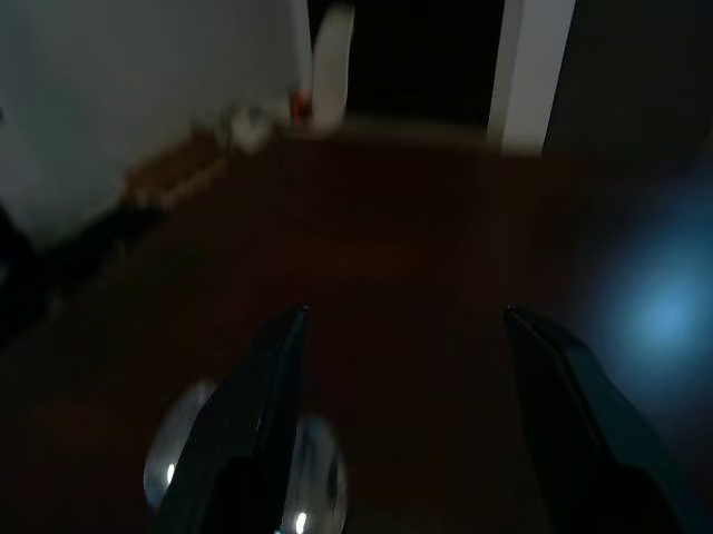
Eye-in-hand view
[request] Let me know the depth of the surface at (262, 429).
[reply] Estimated at 70 mm.
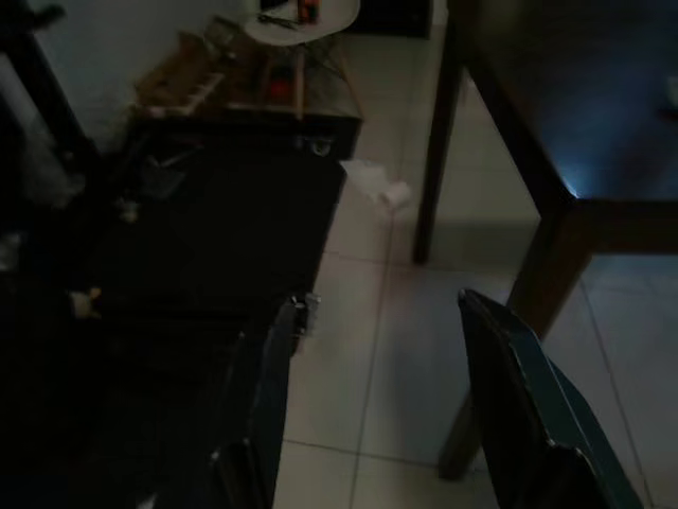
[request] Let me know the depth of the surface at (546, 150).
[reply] Estimated at 390 mm.
